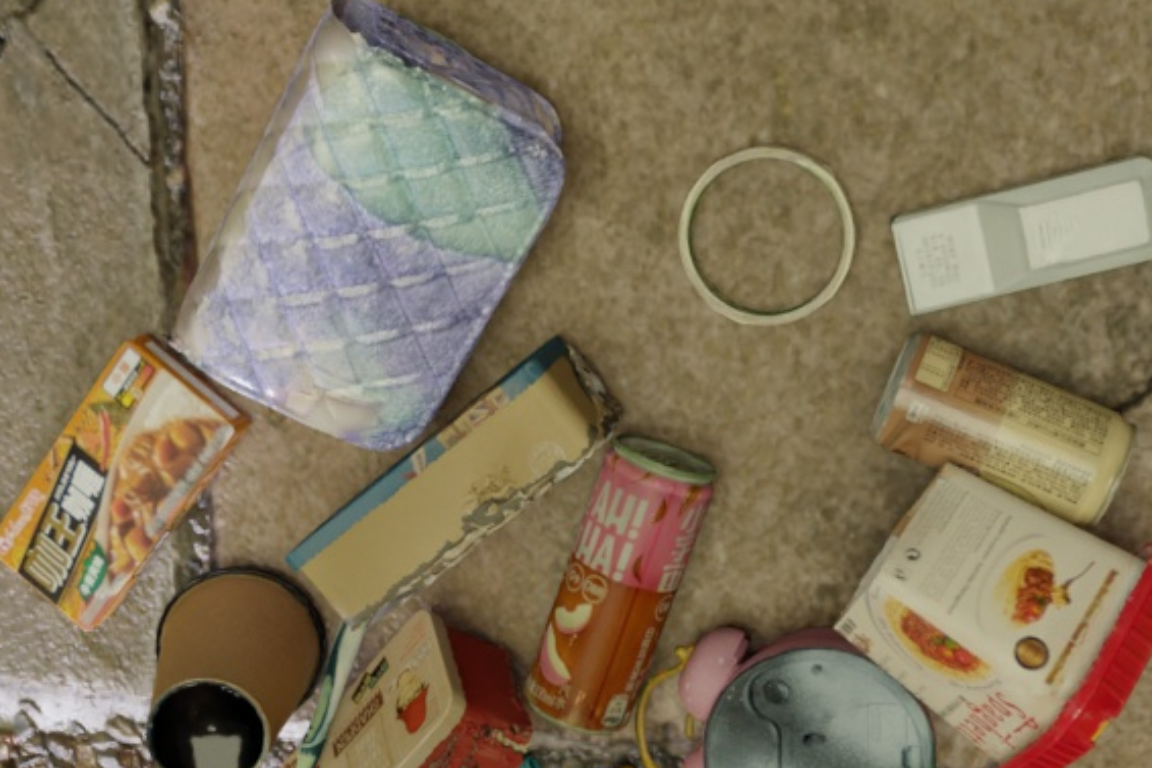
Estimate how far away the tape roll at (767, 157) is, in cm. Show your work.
Edge pixels: (676, 236), (858, 236)
Real size ≈ 8.9 cm
Size in the image = 858 - 676 = 182 px
Focal length ≈ 1870 px
Distance = focal length · real size / size in the image = 1870 · 8.9 / 182 = 91.4 cm
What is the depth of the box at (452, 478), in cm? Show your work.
Edge pixels: (320, 603), (601, 378)
Real size ≈ 18.1 cm
Size in the image = √((601 - 320)² + (603 - 378)²) = 360 px
Distance = focal length · real size / size in the image = 1870 · 18.1 / 360 = 94.0 cm
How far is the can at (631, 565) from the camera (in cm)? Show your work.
Edge pixels: (669, 442), (565, 727)
Real size ≈ 15.4 cm
Size in the image = √((669 - 565)² + (727 - 442)²) = 303 px
Distance = focal length · real size / size in the image = 1870 · 15.4 / 303 = 95.0 cm
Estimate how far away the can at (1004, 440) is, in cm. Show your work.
Edge pixels: (886, 380), (1122, 478)
Real size ≈ 12.1 cm
Size in the image = √((1122 - 886)² + (478 - 380)²) = 256 px
Distance = focal length · real size / size in the image = 1870 · 12.1 / 256 = 88.4 cm
